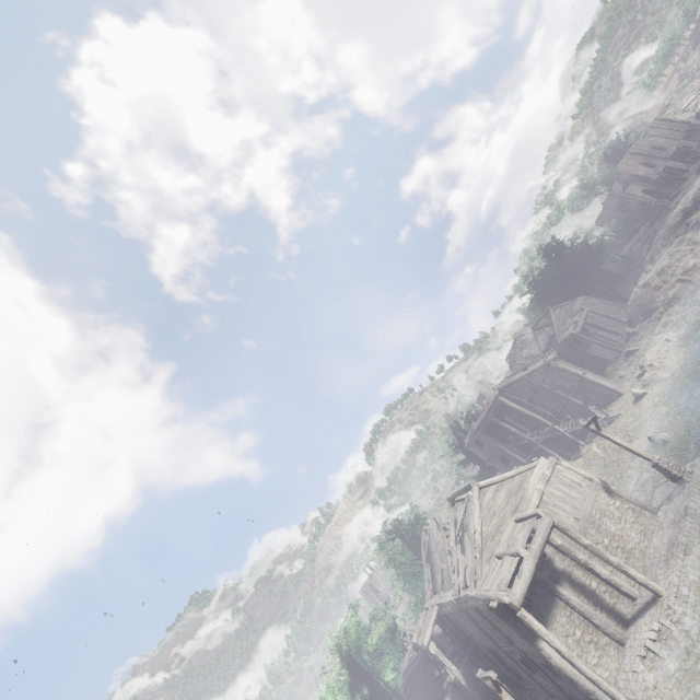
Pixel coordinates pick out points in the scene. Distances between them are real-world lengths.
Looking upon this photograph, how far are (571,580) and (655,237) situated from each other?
4925cm

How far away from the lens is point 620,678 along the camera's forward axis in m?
14.6

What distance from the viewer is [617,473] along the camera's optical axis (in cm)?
2609

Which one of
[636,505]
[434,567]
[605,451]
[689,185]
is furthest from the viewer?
[689,185]

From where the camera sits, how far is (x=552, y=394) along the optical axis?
3469cm

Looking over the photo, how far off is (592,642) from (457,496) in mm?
8678

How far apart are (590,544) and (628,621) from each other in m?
3.90

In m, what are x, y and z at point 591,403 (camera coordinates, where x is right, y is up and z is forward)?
(22.67, -4.99, 32.91)

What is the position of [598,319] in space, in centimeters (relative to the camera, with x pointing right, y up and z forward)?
(3044, 368, 4281)

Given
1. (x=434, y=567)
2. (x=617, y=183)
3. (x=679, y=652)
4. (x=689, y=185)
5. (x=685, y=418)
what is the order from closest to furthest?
(x=679, y=652) < (x=685, y=418) < (x=434, y=567) < (x=689, y=185) < (x=617, y=183)

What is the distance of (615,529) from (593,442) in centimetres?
1434

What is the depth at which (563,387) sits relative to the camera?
34062 millimetres

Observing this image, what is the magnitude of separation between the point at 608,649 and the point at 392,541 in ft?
78.2

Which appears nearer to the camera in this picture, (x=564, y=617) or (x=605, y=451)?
(x=564, y=617)

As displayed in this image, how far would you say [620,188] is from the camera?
77.6m

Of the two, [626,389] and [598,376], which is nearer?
[626,389]

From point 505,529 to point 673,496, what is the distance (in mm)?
8993

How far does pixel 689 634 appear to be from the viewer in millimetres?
13719

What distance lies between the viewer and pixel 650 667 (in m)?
14.1

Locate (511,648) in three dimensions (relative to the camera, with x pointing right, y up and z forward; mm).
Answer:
(8427, -15568, 18281)

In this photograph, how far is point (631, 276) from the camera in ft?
167

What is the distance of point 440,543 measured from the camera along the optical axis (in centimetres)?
2588

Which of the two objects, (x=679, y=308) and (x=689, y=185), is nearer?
(x=679, y=308)
